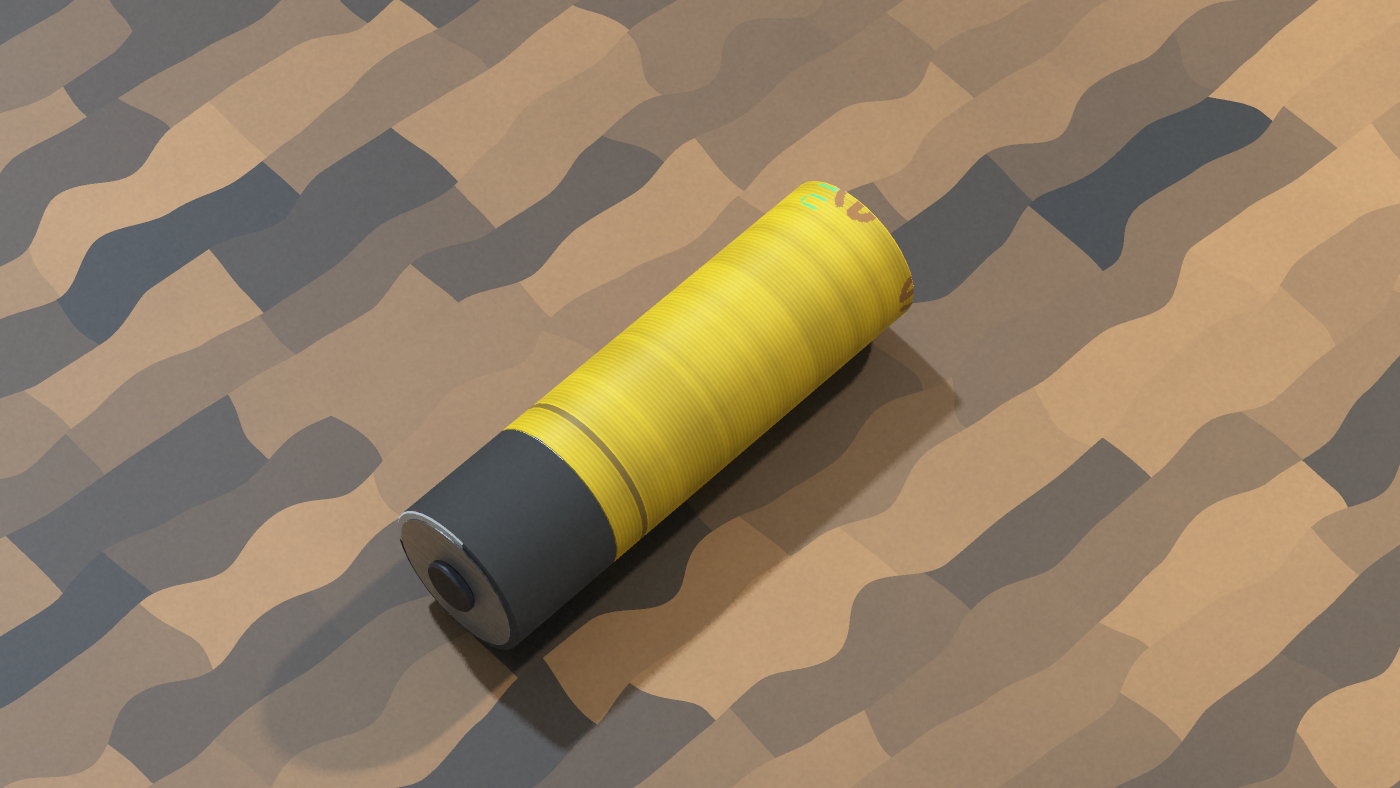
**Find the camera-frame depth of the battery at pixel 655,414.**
About 0.463 m.

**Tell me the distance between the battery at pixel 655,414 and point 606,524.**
About 0.015 m.

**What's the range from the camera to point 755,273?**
About 0.474 m.

